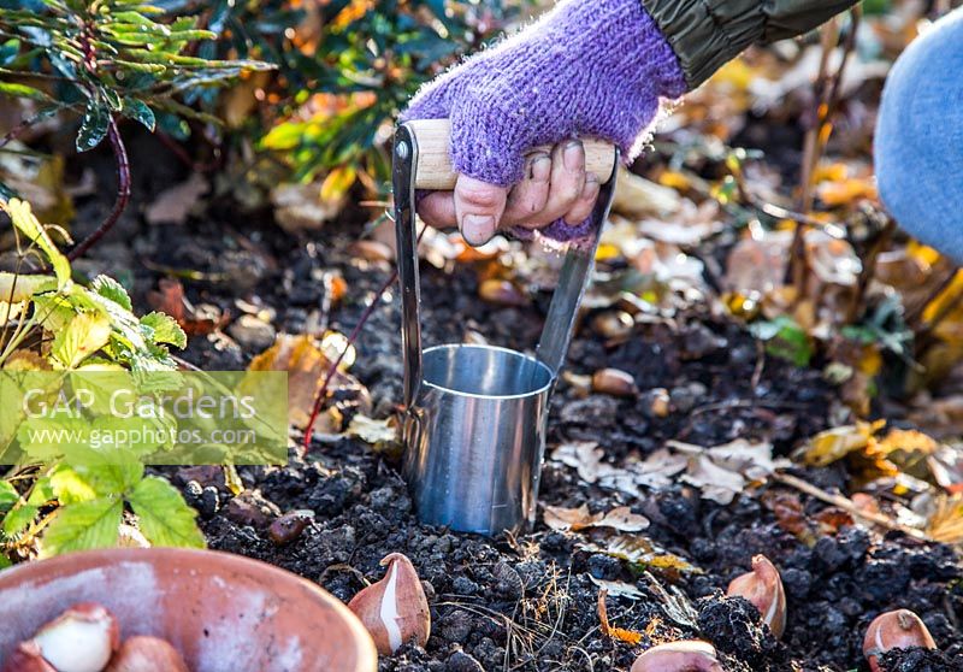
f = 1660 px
The tulip bulb seen at (x=394, y=607) has a width of 1.4 inches.
From the viewpoint of this photo, the dry fallen leaf seen at (x=726, y=466) is 39.7 inches away.
Of the red plant stem seen at (x=348, y=346) and the tulip bulb seen at (x=394, y=607), the more distant from the viewpoint is the red plant stem.
Seen from the camera, the dried oak leaf seen at (x=303, y=377) lies at a depth of 38.1 inches.
